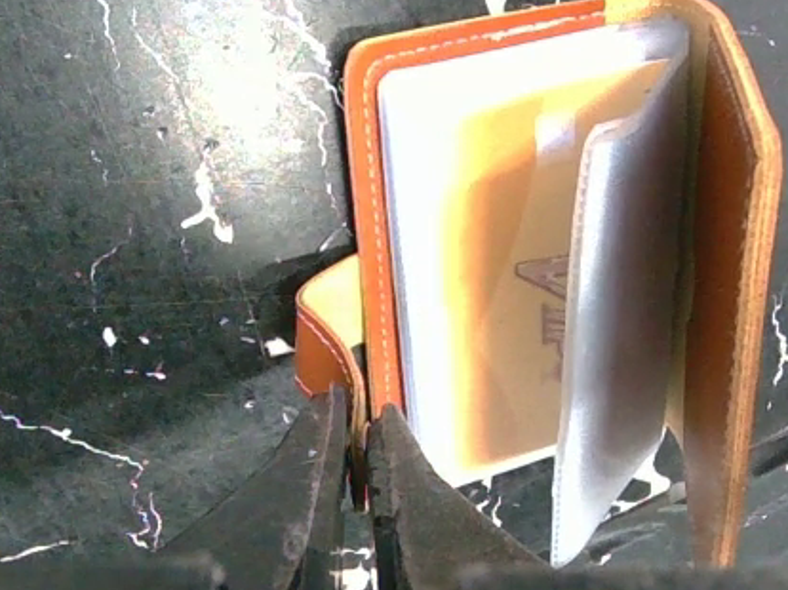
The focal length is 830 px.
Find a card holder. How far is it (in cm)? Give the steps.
Pixel: (665, 177)
Edges: (514, 465), (565, 4)
Apparent span = sqrt((565 - 514)^2 + (465 - 4)^2) = 464 px
Actual span ≈ 10.2 cm
Distance = focal length * actual span / apparent span = 830 * 10.2 / 464 = 18.2 cm
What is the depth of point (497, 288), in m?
0.17
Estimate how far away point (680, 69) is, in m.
0.16
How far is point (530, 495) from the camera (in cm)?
22.3
